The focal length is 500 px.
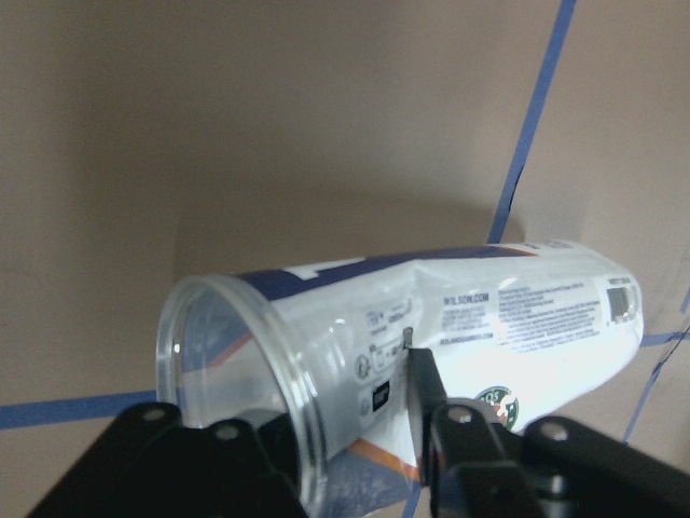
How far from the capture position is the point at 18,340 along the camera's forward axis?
15.5 centimetres

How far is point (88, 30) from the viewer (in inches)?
5.27

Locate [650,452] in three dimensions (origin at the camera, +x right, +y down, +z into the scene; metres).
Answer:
(0.342, 0.225, 0.579)

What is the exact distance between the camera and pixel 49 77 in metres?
0.133

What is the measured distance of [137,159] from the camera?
0.154m

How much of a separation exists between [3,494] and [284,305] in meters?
0.134

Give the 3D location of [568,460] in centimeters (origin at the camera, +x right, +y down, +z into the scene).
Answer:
(4.4, 4.1, 10.2)

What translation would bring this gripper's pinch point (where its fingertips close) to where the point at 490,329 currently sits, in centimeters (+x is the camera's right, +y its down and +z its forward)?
(3.2, -1.5, 0.4)

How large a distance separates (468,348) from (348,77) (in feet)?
0.340

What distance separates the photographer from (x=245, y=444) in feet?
0.339

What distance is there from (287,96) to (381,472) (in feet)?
0.401

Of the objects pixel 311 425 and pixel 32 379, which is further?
pixel 32 379

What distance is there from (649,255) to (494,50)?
246 mm

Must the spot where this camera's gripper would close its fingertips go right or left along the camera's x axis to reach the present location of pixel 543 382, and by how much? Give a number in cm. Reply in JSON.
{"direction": "right", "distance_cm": 5.8}

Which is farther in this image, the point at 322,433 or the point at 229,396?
the point at 229,396

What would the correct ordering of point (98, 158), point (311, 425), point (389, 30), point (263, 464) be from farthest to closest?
1. point (389, 30)
2. point (98, 158)
3. point (311, 425)
4. point (263, 464)

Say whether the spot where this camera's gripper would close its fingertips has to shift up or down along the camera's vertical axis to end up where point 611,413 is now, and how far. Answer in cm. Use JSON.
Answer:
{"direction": "down", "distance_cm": 10.5}

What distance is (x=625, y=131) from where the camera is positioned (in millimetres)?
296

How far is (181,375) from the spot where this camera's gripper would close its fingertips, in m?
0.070

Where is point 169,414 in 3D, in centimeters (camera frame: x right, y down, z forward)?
(-3.9, 3.4, 10.7)

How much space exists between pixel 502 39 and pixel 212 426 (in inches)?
7.56

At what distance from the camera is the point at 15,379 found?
0.159 meters

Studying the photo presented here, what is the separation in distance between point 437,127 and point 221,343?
0.411 ft

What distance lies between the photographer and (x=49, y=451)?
0.175 metres

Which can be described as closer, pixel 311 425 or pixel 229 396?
pixel 311 425

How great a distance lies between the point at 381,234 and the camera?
221mm

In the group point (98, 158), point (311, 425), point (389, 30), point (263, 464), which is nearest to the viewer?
point (263, 464)
